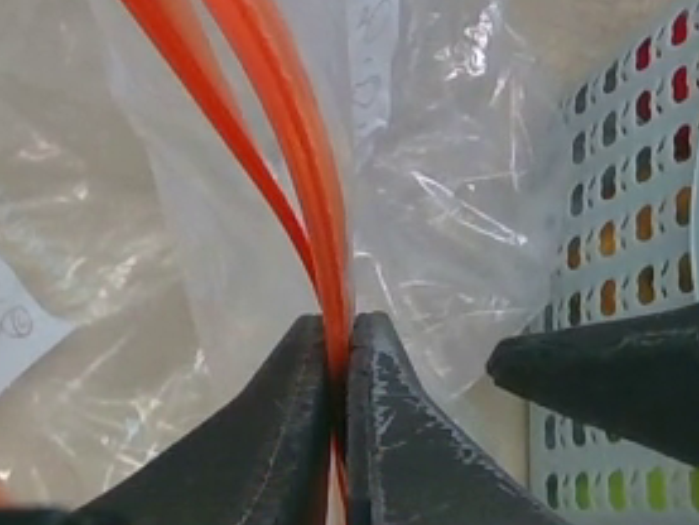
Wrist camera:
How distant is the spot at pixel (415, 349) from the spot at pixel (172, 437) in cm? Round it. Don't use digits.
Ten centimetres
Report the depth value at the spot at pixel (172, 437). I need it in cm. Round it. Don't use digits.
Thirty-five centimetres
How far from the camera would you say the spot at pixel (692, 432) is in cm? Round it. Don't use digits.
Twenty centimetres
